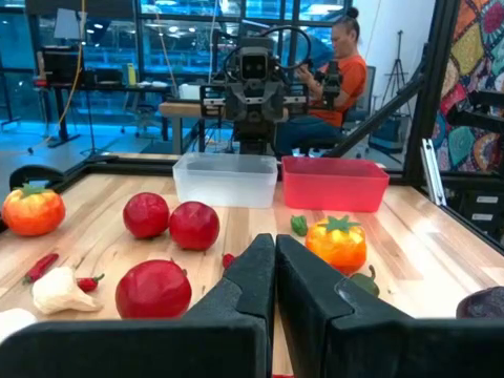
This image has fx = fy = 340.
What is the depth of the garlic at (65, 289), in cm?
34.8
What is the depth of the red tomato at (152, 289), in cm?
30.3
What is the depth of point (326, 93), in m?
2.20
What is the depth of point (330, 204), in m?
0.60
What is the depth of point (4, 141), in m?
3.94
